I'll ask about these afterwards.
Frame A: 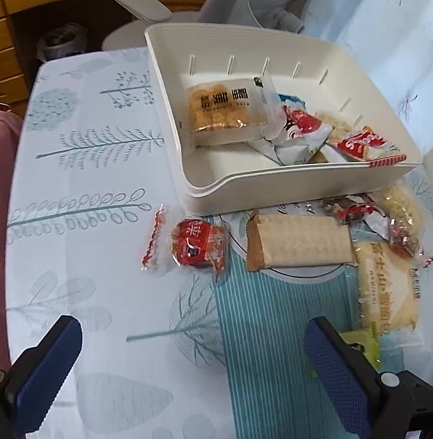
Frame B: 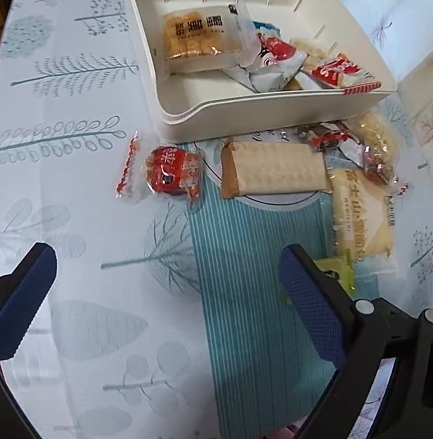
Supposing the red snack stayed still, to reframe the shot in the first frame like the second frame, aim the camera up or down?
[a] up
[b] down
b
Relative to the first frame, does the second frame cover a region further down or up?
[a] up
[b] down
b
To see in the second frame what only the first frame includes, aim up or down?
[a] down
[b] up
b
